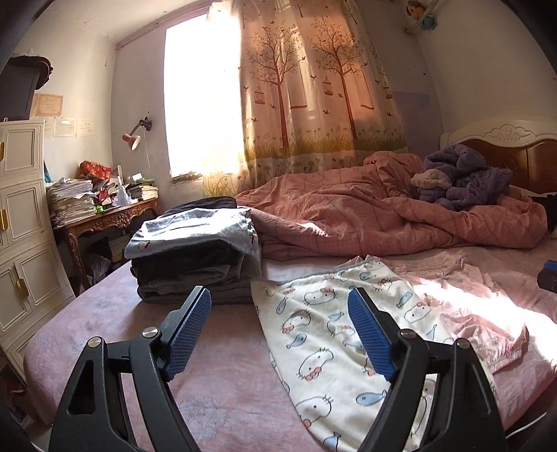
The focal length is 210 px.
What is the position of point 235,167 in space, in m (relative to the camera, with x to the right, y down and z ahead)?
(-0.284, -0.441, 1.389)

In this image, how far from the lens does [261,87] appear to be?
4.164 feet

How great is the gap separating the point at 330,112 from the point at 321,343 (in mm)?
1367

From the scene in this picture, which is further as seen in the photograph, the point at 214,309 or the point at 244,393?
the point at 214,309

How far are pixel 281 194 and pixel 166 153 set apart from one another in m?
1.048

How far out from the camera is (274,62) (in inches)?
49.59

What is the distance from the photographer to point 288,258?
604mm

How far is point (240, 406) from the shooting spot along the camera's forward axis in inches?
7.18

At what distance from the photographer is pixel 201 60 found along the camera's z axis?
3.987ft

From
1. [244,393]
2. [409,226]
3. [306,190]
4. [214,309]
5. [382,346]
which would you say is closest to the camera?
[382,346]

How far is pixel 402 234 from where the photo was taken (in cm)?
51.8

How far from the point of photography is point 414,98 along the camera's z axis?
1.200 metres

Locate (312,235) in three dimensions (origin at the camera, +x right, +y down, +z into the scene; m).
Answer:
(0.094, 0.008, 0.567)

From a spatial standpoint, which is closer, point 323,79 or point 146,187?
point 323,79

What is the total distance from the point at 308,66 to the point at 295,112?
0.363 meters

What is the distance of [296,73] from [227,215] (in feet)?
4.289

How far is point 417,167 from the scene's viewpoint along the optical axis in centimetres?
88.4

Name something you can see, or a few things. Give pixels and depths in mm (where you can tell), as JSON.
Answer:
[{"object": "white cabinet", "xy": [21, 243]}, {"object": "cluttered desk", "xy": [104, 216], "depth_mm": 957}, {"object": "purple robe", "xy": [463, 181]}, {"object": "rumpled pink quilt", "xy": [383, 216], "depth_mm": 578}]
